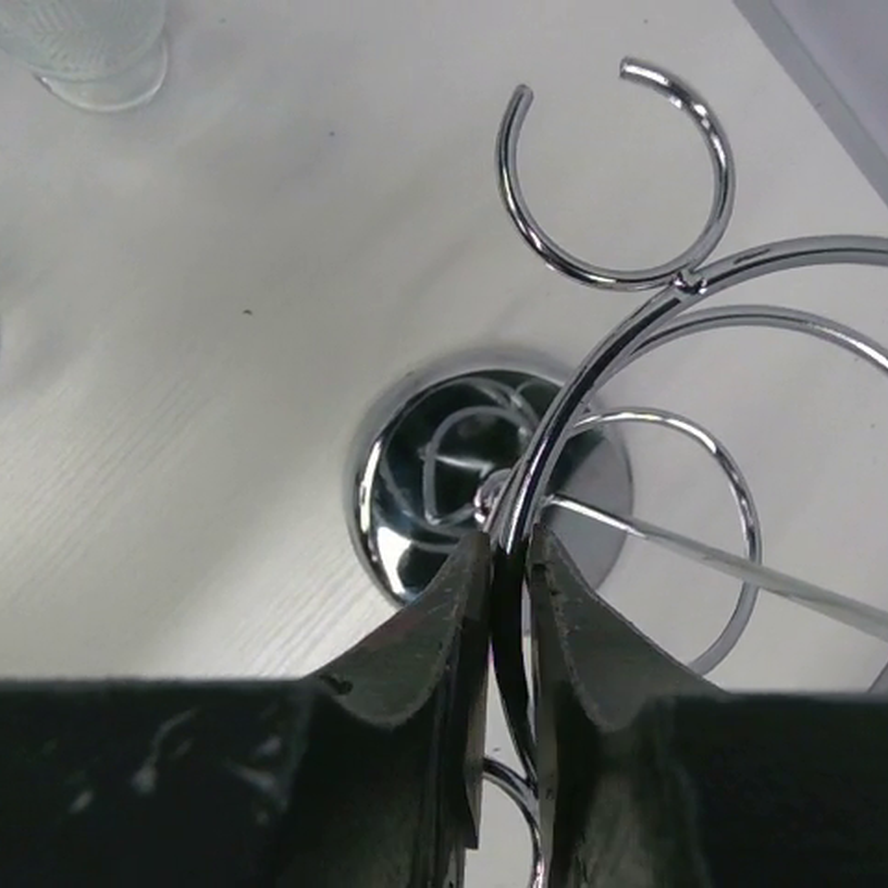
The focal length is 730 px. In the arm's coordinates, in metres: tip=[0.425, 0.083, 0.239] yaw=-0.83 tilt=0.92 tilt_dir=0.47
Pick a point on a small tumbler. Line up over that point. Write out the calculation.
Small tumbler: at (97, 54)
Going straight down, the gripper lands at: (371, 489)
Error right in the picture ~ -0.107 m
Error up in the picture ~ 0.160 m
Picture right, in the arm's axes = (cos(yaw), sin(yaw)) = (cos(-0.83), sin(-0.83)) = (0.675, -0.738)
Picture up, in the arm's axes = (-sin(yaw), cos(yaw)) = (0.738, 0.675)
Move = error right * picture right + error up * picture up = -0.107 * (0.675, -0.738) + 0.160 * (0.738, 0.675) = (0.046, 0.187) m
Target = tip + move = (0.425, 0.083) + (0.046, 0.187) = (0.471, 0.270) m
Distance to move = sqrt(0.046**2 + 0.187**2) = 0.193 m
Lined up to begin with (within 0.02 m)? 0.193 >= 0.02, so no
